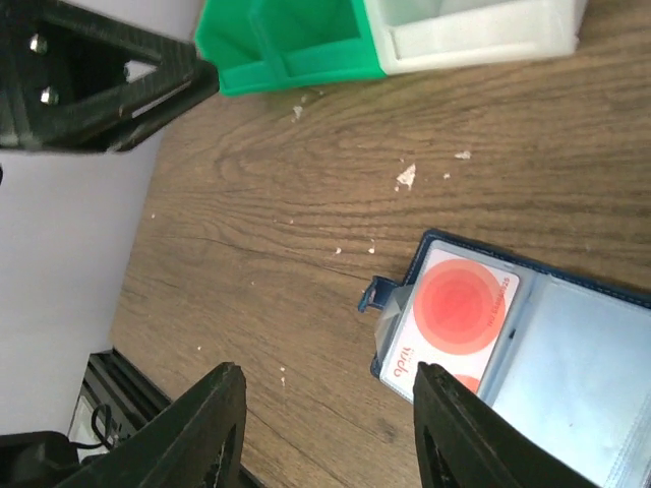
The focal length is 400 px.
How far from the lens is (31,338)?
0.604 m

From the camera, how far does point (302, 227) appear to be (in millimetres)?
352

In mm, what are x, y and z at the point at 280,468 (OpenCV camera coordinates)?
(-34, 175, 308)

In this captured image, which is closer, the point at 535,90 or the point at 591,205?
the point at 591,205

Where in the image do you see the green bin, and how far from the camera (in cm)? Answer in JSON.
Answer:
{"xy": [296, 42], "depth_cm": 35.3}

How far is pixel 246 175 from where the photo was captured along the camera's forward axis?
1.429 ft

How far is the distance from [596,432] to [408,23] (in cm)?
24.2

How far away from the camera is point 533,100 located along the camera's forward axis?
23.1cm

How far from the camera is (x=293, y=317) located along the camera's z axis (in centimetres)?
33.4

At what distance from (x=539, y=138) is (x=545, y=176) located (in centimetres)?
2.4

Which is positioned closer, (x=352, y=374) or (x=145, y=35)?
(x=145, y=35)

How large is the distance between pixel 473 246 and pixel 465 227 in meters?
0.015

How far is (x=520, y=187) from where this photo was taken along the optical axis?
0.741ft

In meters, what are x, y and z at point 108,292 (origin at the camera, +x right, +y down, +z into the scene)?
(-0.367, 0.083, 0.673)

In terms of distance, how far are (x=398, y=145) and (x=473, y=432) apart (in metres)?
0.257

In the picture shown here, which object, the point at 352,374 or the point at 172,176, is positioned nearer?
the point at 352,374

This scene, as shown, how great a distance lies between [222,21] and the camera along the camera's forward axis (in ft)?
1.390

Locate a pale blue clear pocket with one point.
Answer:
[575,356]

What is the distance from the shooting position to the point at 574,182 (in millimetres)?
207
